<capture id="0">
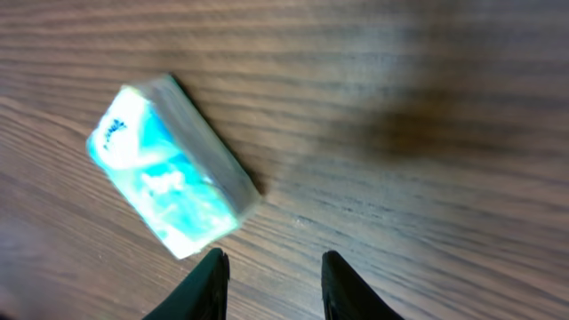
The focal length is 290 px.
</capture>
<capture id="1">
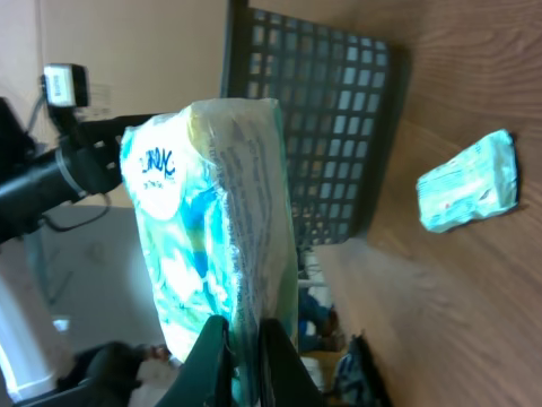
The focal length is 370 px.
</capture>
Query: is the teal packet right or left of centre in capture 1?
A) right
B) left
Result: A) right
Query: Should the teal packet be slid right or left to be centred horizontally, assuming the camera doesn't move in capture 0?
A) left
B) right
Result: B) right
